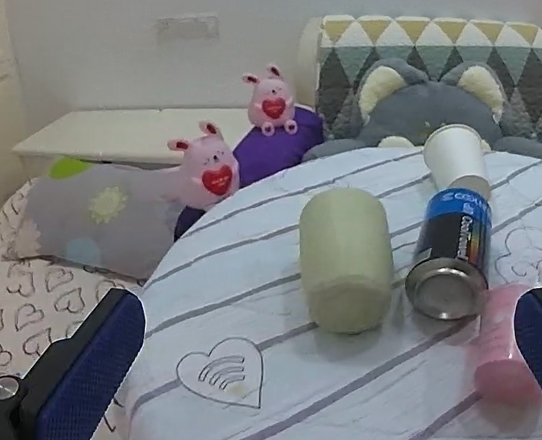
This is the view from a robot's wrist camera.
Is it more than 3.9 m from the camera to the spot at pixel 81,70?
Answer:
Nope
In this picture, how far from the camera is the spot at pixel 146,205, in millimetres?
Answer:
Around 1103 mm
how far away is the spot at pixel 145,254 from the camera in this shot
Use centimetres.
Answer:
Around 106.4 cm
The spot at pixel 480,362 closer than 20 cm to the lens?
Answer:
Nope
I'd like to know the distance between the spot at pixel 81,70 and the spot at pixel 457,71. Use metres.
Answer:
Around 1.426 m
